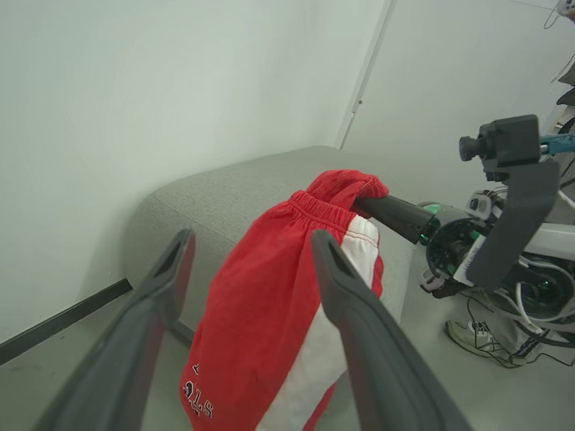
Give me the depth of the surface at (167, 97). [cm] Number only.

59.0

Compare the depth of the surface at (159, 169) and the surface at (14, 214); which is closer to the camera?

surface at (14, 214)

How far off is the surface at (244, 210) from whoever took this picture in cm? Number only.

58.3

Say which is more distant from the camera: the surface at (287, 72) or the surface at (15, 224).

surface at (287, 72)

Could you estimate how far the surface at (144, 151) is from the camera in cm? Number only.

59.1

